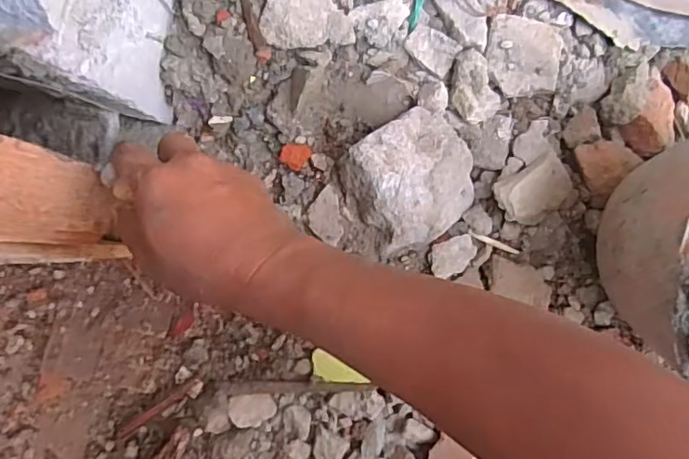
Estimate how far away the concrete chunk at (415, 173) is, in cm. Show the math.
Opposite edges: (357, 214), (469, 148)
Real size ≈ 11.7 cm
Size in pixels = √((469 - 357)² + (214 - 148)²) = 130 px
Focal length ≈ 570 px
Depth = focal length · real size / size in pixels = 570 · 11.7 / 130 = 51.3 cm
